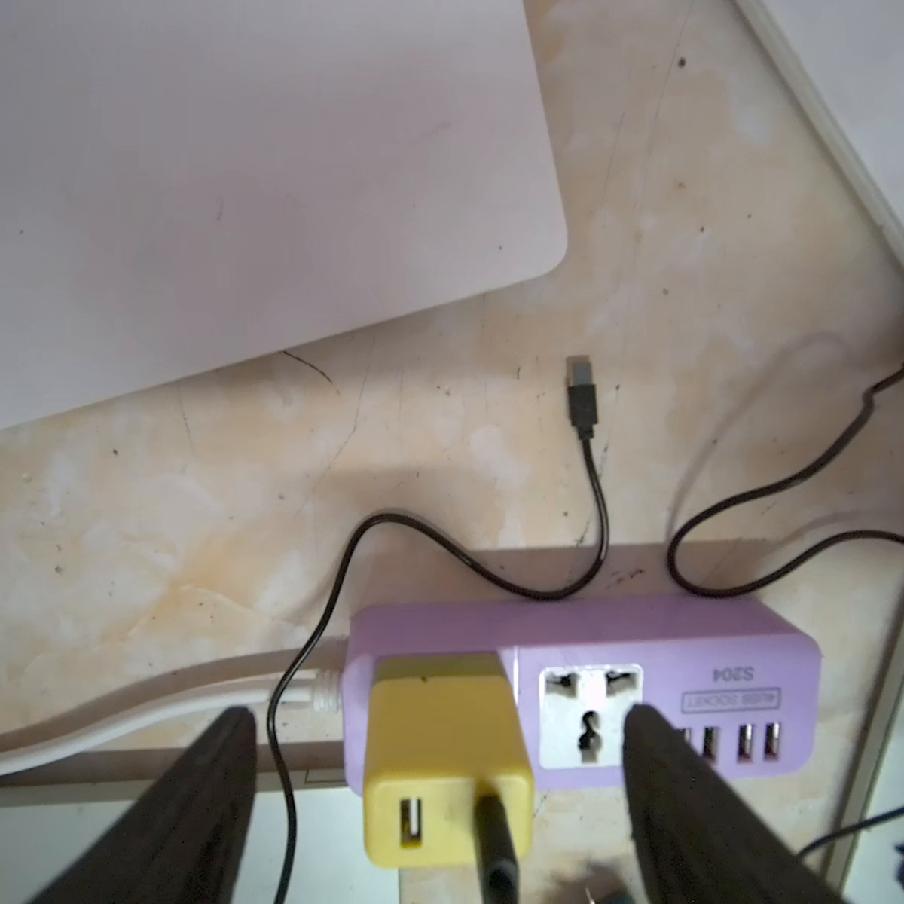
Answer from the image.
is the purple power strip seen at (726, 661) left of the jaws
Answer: no
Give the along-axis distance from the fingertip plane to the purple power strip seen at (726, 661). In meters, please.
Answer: 0.056
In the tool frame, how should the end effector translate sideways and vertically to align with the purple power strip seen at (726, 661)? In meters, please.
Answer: 0.096 right, then 0.045 down
